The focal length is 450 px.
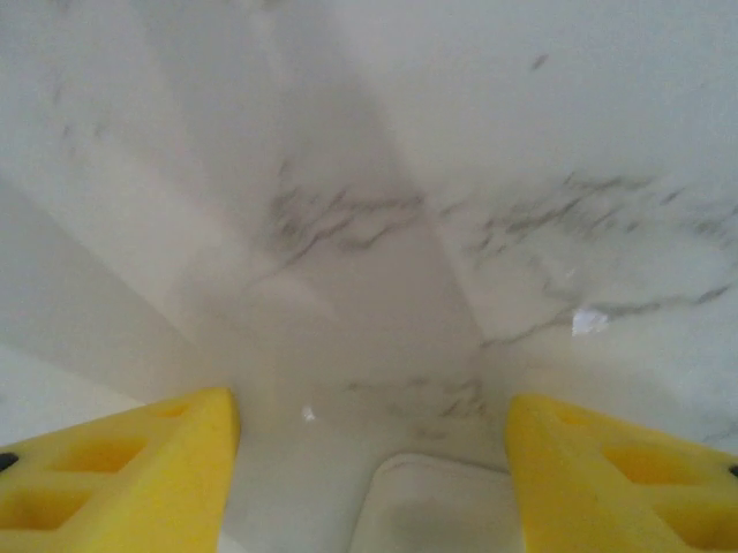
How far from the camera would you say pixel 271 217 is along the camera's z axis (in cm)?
8.1

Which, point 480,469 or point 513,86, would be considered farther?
point 480,469

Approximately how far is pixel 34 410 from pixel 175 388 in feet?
0.101

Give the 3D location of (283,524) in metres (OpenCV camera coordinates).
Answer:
(-0.019, 0.057, 0.102)

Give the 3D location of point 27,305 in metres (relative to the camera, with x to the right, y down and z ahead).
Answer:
(-0.065, 0.006, 0.086)

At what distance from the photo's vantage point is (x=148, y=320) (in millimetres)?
87

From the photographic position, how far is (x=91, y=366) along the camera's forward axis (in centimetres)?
9.0

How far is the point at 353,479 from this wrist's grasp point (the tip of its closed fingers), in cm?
1.6

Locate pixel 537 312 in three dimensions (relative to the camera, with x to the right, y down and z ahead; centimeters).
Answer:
(3.3, 0.7, 8.6)

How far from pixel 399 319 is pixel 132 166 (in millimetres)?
55

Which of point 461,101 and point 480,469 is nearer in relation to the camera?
point 461,101

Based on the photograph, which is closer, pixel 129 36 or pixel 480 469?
pixel 129 36

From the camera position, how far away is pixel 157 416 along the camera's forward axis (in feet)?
0.253

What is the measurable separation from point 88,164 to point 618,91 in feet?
0.299

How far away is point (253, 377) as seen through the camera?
0.296ft

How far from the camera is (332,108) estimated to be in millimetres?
75

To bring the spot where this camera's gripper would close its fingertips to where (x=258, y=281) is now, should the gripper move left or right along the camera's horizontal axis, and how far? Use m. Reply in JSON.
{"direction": "left", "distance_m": 0.021}

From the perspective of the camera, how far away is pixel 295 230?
81 mm

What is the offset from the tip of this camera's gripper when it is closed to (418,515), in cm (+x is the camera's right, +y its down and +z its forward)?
(1.0, 2.4, 0.4)

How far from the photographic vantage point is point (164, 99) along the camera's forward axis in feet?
0.245

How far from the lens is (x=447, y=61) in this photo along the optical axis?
0.073m

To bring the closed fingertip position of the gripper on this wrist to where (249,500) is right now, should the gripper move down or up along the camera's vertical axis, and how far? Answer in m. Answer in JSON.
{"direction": "down", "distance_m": 0.021}

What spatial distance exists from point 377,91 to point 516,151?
2.6cm

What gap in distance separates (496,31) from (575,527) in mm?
77
